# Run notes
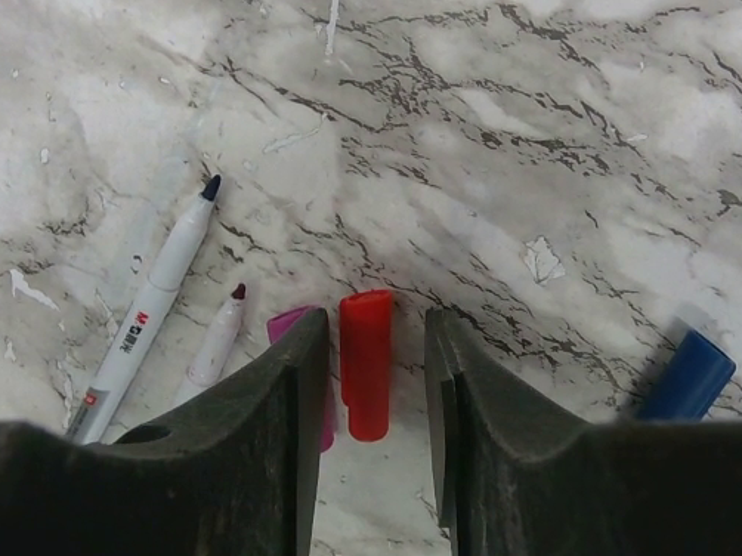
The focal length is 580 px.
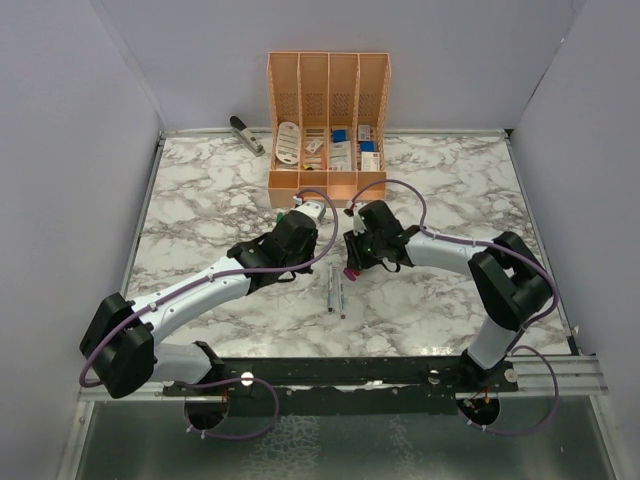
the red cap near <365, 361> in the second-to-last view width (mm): 14
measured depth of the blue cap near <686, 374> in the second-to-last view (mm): 132
